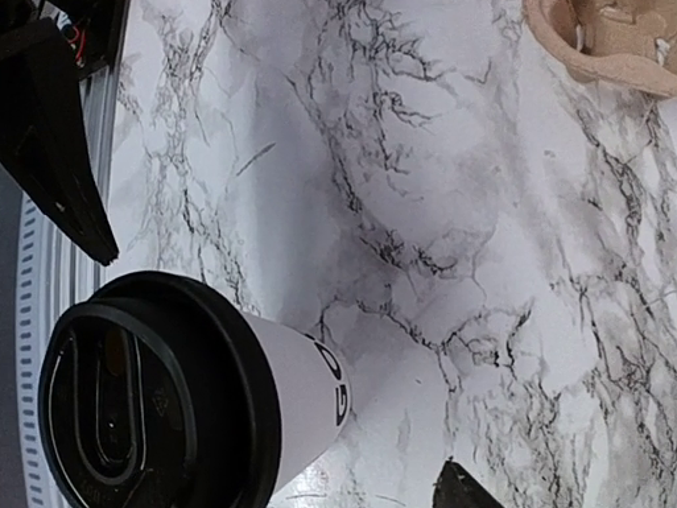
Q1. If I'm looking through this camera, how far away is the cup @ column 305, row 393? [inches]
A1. 5.5 in.

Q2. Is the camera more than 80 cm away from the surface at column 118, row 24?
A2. No.

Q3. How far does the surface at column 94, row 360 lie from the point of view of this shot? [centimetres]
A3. 11.6 cm.

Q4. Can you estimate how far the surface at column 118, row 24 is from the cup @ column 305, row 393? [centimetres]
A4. 36.9 cm.

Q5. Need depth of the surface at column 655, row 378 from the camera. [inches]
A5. 6.5 in.

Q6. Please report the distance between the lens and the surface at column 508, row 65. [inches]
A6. 8.5 in.

